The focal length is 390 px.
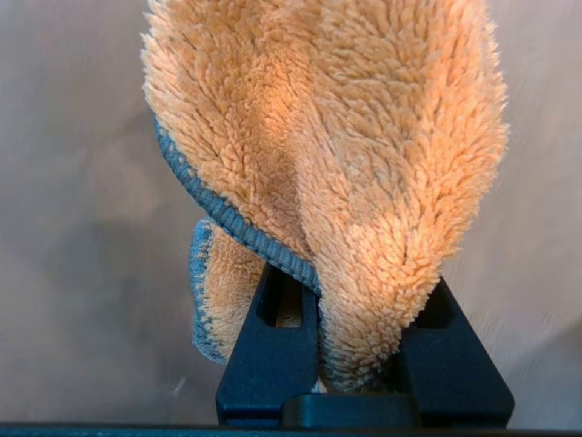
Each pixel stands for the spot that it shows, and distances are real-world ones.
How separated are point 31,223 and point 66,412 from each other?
267 mm

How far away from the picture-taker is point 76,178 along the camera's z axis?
1.081ft

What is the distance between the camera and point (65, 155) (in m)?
0.319

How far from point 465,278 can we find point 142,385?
39.6 cm

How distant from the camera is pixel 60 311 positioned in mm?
398

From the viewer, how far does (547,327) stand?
1.586ft

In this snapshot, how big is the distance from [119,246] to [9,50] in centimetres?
17.2

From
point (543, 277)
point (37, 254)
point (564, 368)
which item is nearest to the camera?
point (37, 254)

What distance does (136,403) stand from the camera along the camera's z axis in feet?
1.593

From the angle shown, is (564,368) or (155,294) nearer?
(155,294)

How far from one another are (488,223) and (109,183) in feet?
1.185

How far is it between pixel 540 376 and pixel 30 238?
650 millimetres

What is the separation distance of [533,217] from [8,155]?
1.582 ft

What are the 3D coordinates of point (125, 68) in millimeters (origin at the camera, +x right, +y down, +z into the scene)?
(-123, -111, 292)

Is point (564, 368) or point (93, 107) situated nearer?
point (93, 107)

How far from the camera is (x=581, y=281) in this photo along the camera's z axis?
0.445m

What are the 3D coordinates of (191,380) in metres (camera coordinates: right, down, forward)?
(-0.121, 0.195, 0.475)

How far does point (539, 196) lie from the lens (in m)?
0.377

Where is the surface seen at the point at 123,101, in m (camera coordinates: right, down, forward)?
(-0.128, -0.090, 0.303)

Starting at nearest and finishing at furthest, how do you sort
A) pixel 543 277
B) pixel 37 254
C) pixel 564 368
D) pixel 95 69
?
pixel 95 69 → pixel 37 254 → pixel 543 277 → pixel 564 368

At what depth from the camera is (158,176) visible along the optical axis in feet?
1.108

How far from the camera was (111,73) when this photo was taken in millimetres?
292

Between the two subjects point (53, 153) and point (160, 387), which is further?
point (160, 387)
